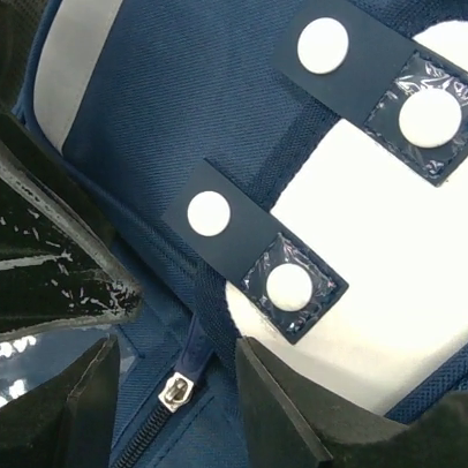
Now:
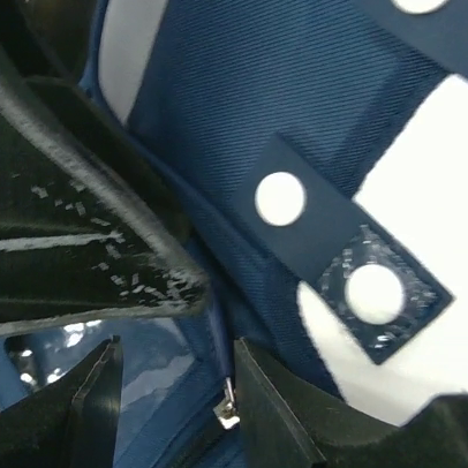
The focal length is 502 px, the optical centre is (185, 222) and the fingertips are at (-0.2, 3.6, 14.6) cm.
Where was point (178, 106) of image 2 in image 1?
[112, 136]
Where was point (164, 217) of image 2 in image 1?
[100, 235]
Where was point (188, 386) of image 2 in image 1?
[133, 379]
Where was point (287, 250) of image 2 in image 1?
[214, 256]
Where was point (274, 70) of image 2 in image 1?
[200, 108]
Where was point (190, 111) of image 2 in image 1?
[124, 140]
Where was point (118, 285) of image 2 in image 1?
[67, 298]
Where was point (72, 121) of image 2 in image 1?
[26, 156]
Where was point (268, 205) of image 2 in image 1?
[197, 219]
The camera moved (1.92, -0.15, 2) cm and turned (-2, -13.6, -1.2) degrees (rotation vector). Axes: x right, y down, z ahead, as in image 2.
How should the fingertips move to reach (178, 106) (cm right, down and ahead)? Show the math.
In image 1: (112, 136)
Lens distortion: small
With the camera's turn undone = (112, 136) rotated by (2, 13.6, 1.2) degrees = (234, 118)
Shift in x = 234 − 178 = 56 px
Pixels from centre = 234 − 185 = 49 px
Depth = (focal length × move right − pixels from centre × move ahead) / shift = (502 × 1.92 − 49 × 2) / 56 = (963.84 − 98) / 56 = 865.84 / 56 = 15.5 cm
Right of the camera = (x − centre x) × depth / focal length = (178 − 185) × 15.5 / 502 = -0.2 cm
Down from the camera = (y − centre y) × depth / focal length = (106 − 222) × 15.5 / 502 = -3.6 cm
From the fingertips = (right, down, depth) − fingertips = (-0.2, -3.6, 15.5) − (-0.2, 3.6, 14.6) = (0.0, -7.2, 0.9) cm
Would the fingertips close on that exact spot? no
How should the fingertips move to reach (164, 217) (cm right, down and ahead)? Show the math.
In image 1: (100, 235)
Lens distortion: small
With the camera's turn undone = (100, 235) rotated by (2, 13.6, 1.2) degrees = (220, 217)
Shift in x = 220 − 164 = 56 px
Pixels from centre = 220 − 185 = 35 px
Depth = (focal length × move right − pixels from centre × move ahead) / shift = (502 × 1.92 − 35 × 2) / 56 = (963.84 − 70) / 56 = 893.84 / 56 = 16.0 cm
Right of the camera = (x − centre x) × depth / focal length = (164 − 185) × 16.0 / 502 = -0.7 cm
Down from the camera = (y − centre y) × depth / focal length = (217 − 222) × 16.0 / 502 = -0.2 cm
From the fingertips = (right, down, depth) − fingertips = (-0.7, -0.2, 16.0) − (-0.2, 3.6, 14.6) = (-0.5, -3.8, 1.4) cm
Would the fingertips close on that exact spot? no
